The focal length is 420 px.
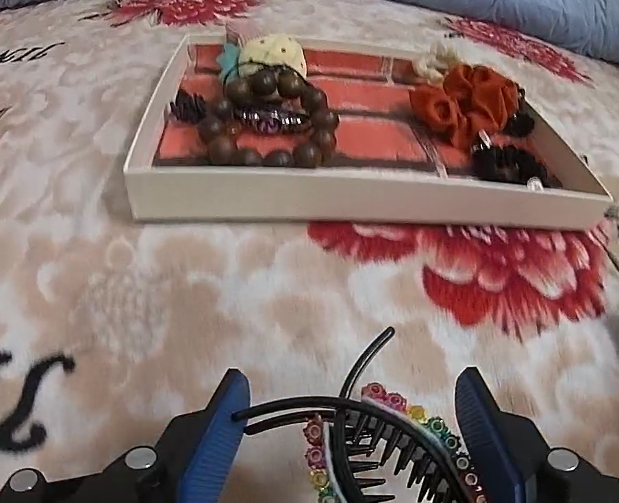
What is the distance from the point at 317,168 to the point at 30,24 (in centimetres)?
66.0

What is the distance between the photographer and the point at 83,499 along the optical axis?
0.065 metres

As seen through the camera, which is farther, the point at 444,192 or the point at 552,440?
the point at 444,192

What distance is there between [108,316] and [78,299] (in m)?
0.021

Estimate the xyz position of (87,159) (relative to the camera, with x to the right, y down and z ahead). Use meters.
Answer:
(-0.159, -0.066, 0.267)

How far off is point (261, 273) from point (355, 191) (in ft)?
0.223

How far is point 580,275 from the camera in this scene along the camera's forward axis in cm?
24.7

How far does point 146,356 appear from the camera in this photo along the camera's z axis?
0.586 feet

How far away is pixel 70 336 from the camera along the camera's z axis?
7.01 inches

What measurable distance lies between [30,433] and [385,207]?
0.719 feet

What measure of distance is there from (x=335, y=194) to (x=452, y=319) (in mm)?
92

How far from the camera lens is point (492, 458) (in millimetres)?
77

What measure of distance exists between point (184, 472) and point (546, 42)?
97.7 cm

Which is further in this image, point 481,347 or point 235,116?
point 235,116

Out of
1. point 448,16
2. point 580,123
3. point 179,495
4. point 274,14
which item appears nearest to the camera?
point 179,495

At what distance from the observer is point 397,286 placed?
0.731 ft

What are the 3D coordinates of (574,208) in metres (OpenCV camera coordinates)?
(0.185, -0.033, 0.256)

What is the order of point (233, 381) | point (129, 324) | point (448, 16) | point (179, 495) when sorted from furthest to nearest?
1. point (448, 16)
2. point (129, 324)
3. point (233, 381)
4. point (179, 495)

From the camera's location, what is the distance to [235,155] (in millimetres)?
259

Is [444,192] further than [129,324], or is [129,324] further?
[444,192]

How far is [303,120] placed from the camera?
0.296 meters

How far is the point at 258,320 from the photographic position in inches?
7.85

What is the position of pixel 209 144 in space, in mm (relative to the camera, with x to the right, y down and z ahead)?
(-64, -68, 259)
